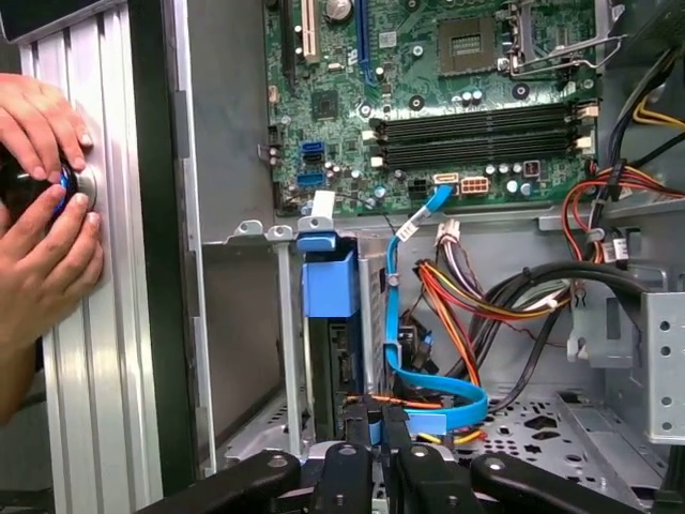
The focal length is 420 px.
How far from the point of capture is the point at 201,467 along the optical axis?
0.211 meters

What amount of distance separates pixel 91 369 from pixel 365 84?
0.387 m

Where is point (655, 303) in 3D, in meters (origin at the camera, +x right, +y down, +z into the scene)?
(0.125, 0.016, 0.167)

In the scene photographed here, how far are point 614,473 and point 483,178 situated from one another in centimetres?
19.7

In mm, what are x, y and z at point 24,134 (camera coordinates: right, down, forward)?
(-279, -112, 367)

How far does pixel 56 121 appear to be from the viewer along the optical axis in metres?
0.387

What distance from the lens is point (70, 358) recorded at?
0.435 meters

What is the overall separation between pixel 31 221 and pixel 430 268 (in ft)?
1.144

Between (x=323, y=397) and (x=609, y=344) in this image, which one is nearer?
(x=323, y=397)

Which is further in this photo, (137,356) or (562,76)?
(137,356)

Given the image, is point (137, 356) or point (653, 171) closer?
point (653, 171)

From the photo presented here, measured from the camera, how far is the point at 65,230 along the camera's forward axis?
383mm

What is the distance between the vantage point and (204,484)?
3.84 inches

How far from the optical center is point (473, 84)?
0.317 m

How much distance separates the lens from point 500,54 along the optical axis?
312 mm

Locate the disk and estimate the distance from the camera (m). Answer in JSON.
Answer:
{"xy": [330, 359], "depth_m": 0.209}

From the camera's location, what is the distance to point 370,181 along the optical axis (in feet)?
1.110
